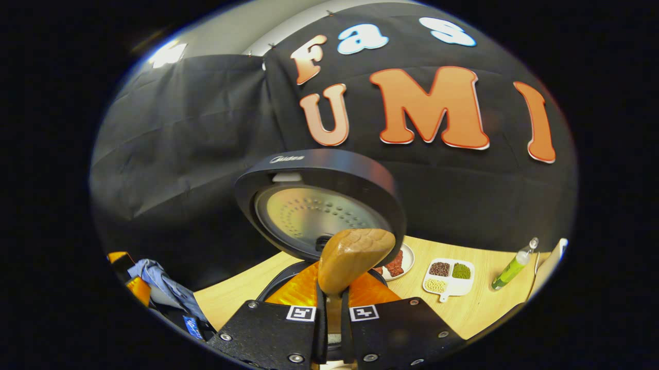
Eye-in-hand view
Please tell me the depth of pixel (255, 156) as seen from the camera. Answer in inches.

Pixel (255, 156) sits about 35.0 in away.

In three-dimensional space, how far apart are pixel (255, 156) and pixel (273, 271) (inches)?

I get 28.3 in.

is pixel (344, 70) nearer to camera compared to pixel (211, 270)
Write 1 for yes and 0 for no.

1

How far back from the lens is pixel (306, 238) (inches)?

The camera is 9.9 in from pixel (306, 238).

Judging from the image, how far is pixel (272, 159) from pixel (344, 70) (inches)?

approx 25.9 in

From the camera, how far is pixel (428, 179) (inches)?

Estimated at 19.9 in.

